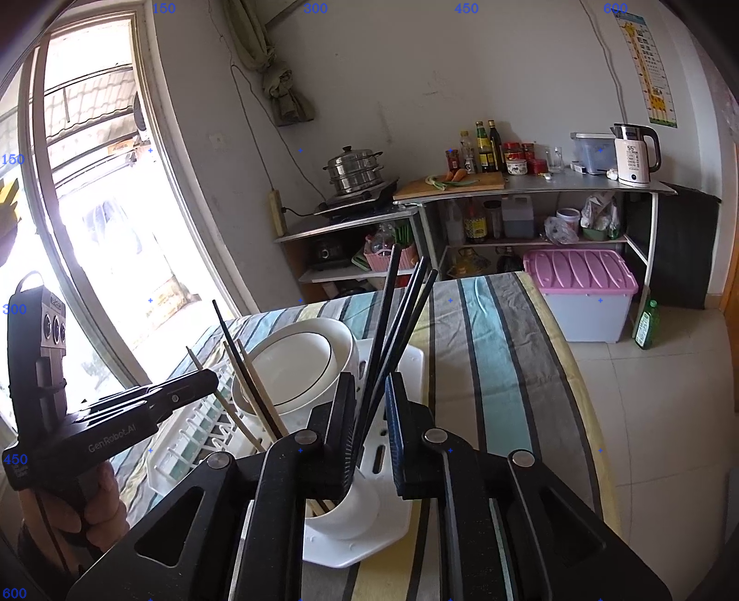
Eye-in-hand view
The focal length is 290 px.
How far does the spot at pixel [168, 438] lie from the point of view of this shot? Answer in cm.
33.8 centimetres
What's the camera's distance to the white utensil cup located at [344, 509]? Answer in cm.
16.3 centimetres
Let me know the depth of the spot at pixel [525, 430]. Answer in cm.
22.7 centimetres
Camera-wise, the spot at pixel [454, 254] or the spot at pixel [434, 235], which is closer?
The spot at pixel [434, 235]
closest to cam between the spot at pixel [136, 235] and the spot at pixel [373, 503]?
The spot at pixel [373, 503]
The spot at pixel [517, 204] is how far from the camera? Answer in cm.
112.6 centimetres
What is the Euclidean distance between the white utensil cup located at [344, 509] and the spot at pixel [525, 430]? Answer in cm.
18.2 centimetres
